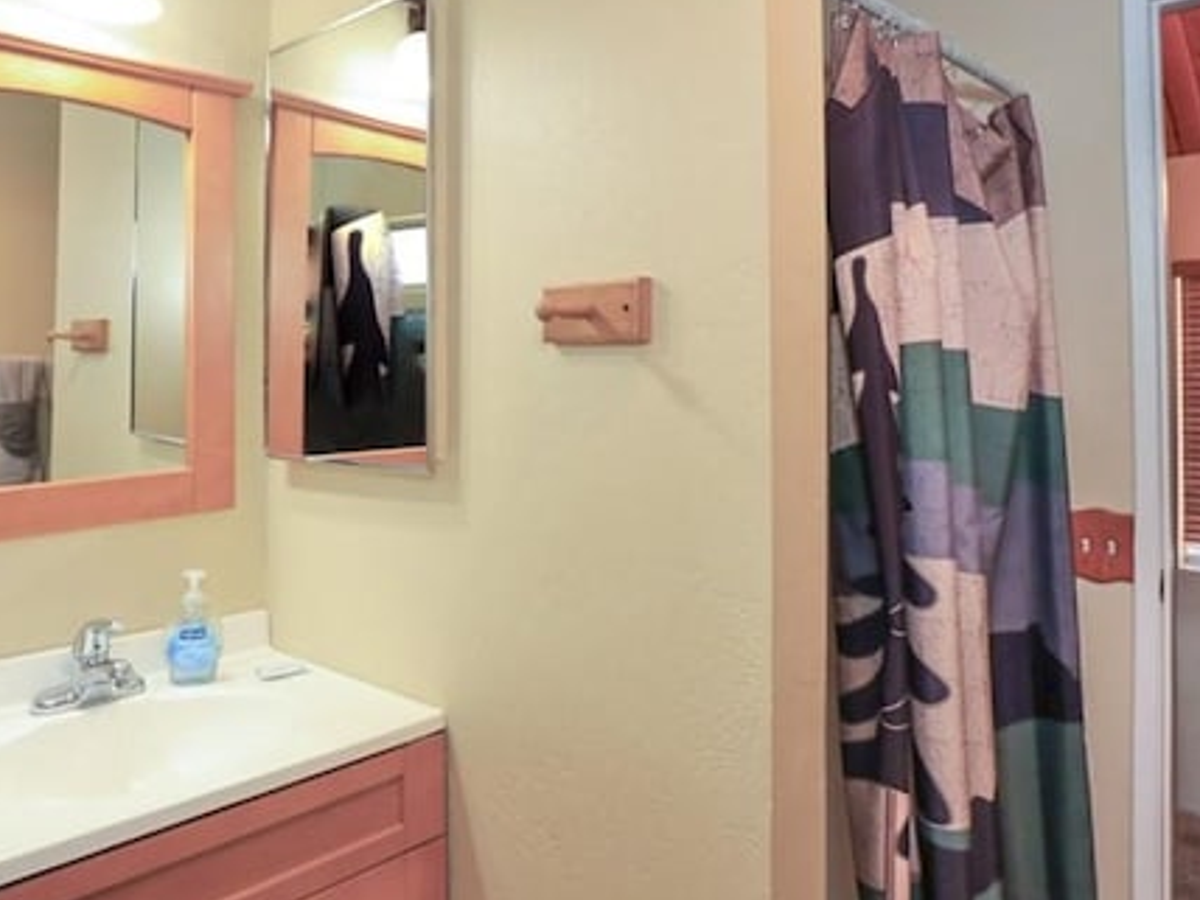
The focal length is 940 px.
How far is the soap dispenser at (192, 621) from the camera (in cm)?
160.0
